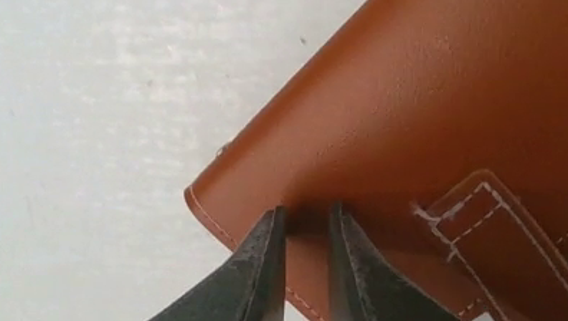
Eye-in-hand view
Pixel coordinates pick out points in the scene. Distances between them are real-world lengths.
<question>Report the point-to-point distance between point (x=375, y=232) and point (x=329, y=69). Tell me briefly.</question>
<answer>About 0.038 meters.</answer>
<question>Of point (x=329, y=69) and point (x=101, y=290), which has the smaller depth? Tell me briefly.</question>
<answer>That's point (x=329, y=69).</answer>
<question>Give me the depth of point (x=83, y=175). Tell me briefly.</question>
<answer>0.182 meters from the camera.</answer>
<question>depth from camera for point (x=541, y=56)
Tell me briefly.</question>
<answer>Roughly 0.118 meters from the viewpoint.</answer>
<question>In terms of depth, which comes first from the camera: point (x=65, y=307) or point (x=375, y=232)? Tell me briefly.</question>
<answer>It's point (x=375, y=232).</answer>
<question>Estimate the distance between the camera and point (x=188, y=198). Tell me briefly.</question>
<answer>I'd estimate 0.152 meters.</answer>
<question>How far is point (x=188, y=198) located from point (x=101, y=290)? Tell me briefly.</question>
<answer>I'd say 0.063 meters.</answer>
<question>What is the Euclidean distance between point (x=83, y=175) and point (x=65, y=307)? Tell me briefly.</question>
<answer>That's roughly 0.048 meters.</answer>
